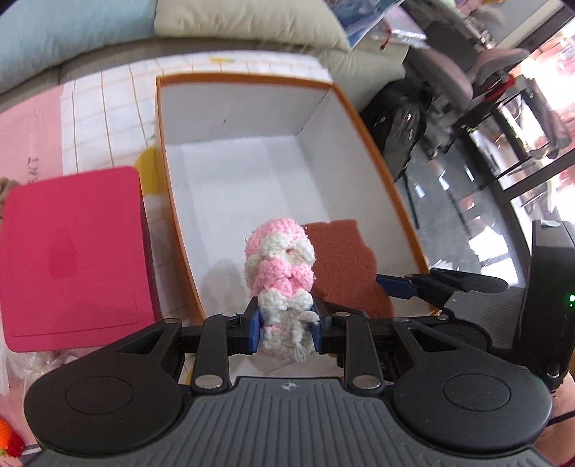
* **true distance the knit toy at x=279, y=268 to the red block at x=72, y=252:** 13 centimeters.
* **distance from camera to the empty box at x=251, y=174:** 33 centimeters.
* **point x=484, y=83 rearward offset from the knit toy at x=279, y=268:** 80 centimeters.
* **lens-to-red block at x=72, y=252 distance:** 12 centimeters.
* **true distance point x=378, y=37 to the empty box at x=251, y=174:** 66 centimeters.
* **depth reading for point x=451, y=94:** 101 centimeters.
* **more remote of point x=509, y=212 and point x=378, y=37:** Point x=509, y=212.
